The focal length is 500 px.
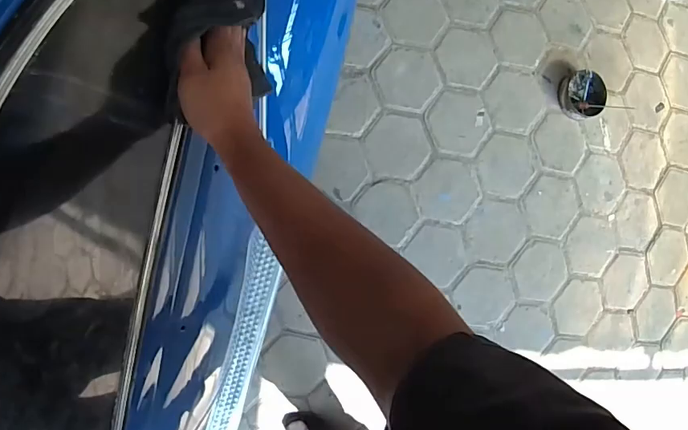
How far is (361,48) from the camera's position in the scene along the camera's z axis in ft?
4.634

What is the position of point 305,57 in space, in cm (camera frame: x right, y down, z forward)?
(-6.0, -25.8, 78.2)

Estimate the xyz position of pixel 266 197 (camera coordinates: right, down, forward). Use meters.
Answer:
(-0.072, -0.016, 0.452)

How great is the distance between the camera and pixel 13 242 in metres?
2.082

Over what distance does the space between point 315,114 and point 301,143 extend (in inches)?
2.55

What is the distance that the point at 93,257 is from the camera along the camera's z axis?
183.0cm

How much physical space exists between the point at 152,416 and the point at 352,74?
1.112 meters

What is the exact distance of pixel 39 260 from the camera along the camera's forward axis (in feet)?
6.606

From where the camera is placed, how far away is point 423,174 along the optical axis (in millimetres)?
1437

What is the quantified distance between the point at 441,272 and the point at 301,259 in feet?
3.485

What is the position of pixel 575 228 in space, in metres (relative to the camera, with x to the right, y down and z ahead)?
(0.739, 0.057, 1.445)

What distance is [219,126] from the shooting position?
456 mm

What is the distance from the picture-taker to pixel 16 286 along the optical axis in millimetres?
2128

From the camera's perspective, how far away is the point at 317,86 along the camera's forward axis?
0.838 meters

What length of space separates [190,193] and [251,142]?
155 mm

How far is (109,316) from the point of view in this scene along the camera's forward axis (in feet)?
1.538

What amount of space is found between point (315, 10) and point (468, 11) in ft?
2.720
